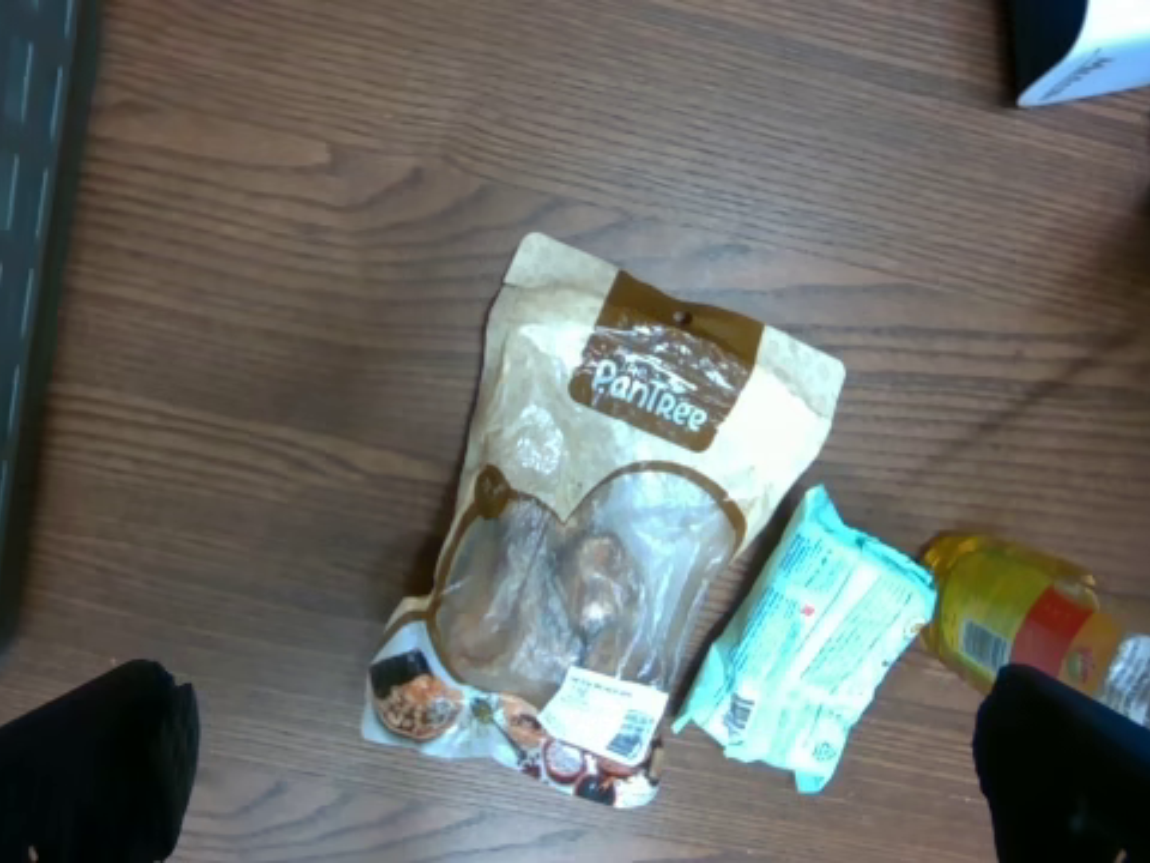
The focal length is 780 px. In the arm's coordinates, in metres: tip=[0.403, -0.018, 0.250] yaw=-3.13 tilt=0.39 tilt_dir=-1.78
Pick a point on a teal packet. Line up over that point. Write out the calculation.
Teal packet: pixel (830, 619)
Where the gripper would land: (508, 472)
Gap right in the picture ≈ 0.140 m
Gap up in the picture ≈ -0.066 m
Picture right, in the arm's axes = (cos(yaw), sin(yaw)) = (cos(-3.13), sin(-3.13)) = (-1.000, -0.012)
Picture up, in the arm's axes = (-sin(yaw), cos(yaw)) = (0.012, -1.000)
Move = gap right * picture right + gap up * picture up = 0.140 * (-1.000, -0.012) + (-0.066) * (0.012, -1.000) = (-0.141, 0.064) m
Goal = tip + move = (0.403, -0.018) + (-0.141, 0.064) = (0.262, 0.046) m
Distance to move = sqrt((-0.141)^2 + 0.064^2) = 0.155 m
Lined up before the move (within 0.02 m)? 0.155 >= 0.02, so no
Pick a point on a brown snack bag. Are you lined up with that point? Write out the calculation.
Brown snack bag: pixel (655, 403)
Where the gripper would land: (508, 472)
Gap right in the picture ≈ 0.063 m
Gap up in the picture ≈ 0.027 m
Picture right, in the arm's axes = (cos(yaw), sin(yaw)) = (cos(-3.13), sin(-3.13)) = (-1.000, -0.012)
Picture up, in the arm's axes = (-sin(yaw), cos(yaw)) = (0.012, -1.000)
Move = gap right * picture right + gap up * picture up = 0.063 * (-1.000, -0.012) + 0.027 * (0.012, -1.000) = (-0.063, -0.028) m
Goal = tip + move = (0.403, -0.018) + (-0.063, -0.028) = (0.340, -0.046) m
Distance to move = sqrt((-0.063)^2 + (-0.028)^2) = 0.069 m
Lined up (within 0.02 m)? 0.069 >= 0.02, so no
